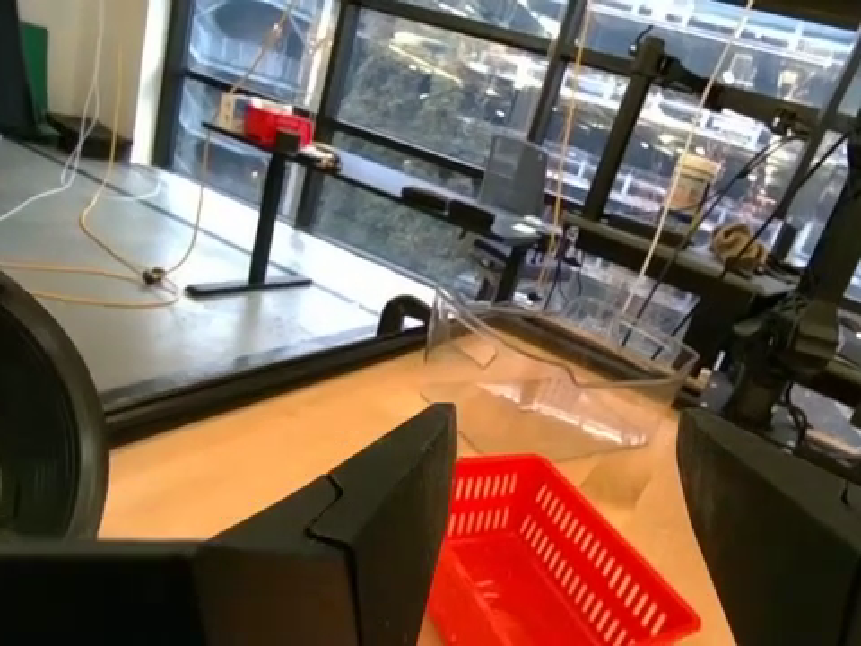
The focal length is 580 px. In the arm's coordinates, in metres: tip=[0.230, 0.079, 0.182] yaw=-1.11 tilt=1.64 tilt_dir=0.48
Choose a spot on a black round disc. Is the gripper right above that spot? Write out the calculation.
Black round disc: pixel (6, 352)
Spot straight below the gripper: below the image
Error right in the image ≈ -0.129 m
Error up in the image ≈ 0.035 m
Image right, in the arm's axes = (cos(yaw), sin(yaw)) = (cos(-1.11), sin(-1.11)) = (0.445, -0.896)
Image up, in the arm's axes = (-sin(yaw), cos(yaw)) = (0.896, 0.445)
Move = error right * image right + error up * image up = -0.129 * (0.445, -0.896) + 0.035 * (0.896, 0.445) = (-0.026, 0.131) m
Target = tip + move = (0.230, 0.079) + (-0.026, 0.131) = (0.204, 0.210) m
Distance to move = sqrt((-0.026)^2 + 0.131^2) = 0.134 m
Lined up (within 0.02 m)? 0.134 >= 0.02, so no
